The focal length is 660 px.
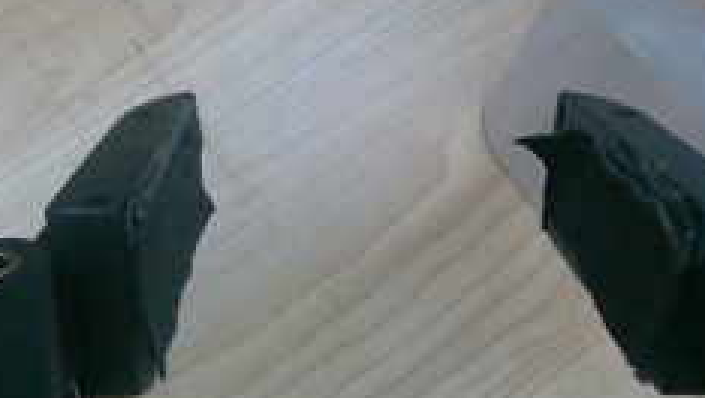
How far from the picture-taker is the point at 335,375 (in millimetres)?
202

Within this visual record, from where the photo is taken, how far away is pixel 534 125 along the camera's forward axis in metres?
0.211

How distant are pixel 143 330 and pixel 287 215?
0.136m

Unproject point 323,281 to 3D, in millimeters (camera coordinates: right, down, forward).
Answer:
(-9, 26, 210)

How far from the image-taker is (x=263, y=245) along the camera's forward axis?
0.696ft

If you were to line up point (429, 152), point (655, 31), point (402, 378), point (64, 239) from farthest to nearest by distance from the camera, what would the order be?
point (429, 152)
point (402, 378)
point (655, 31)
point (64, 239)

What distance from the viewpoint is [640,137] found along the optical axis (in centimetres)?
9.6

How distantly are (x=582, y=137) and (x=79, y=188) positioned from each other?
73 mm

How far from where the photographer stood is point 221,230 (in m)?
0.212

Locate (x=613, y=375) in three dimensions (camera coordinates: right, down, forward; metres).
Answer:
(0.081, 0.055, 0.211)

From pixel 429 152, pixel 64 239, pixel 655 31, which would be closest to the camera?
pixel 64 239

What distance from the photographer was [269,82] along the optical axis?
0.230m

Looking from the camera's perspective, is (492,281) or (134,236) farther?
(492,281)

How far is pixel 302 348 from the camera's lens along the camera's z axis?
0.203 meters

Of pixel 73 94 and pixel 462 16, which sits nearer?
pixel 73 94

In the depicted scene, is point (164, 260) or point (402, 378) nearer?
point (164, 260)

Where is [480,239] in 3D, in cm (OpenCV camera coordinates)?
(4.2, 1.3, 22.0)

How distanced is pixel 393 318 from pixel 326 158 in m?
0.057

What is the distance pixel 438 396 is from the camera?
203 millimetres

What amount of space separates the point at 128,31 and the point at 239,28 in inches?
1.58

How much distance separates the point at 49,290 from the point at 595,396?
0.601 ft

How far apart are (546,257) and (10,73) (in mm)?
194

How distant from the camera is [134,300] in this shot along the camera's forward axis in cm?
7.9
